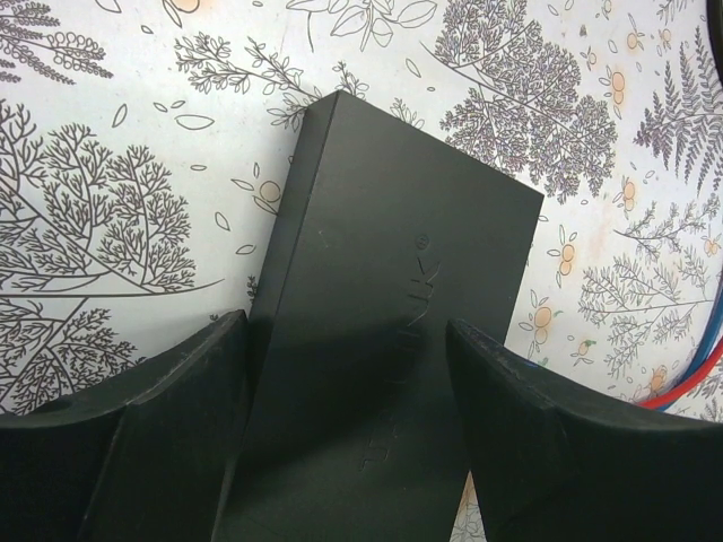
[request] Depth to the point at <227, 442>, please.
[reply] 12.9cm.
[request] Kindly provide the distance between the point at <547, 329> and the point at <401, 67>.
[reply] 15.0cm.
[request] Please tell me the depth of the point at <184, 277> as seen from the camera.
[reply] 14.2cm.
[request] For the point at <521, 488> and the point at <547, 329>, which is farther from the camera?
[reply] The point at <547, 329>.
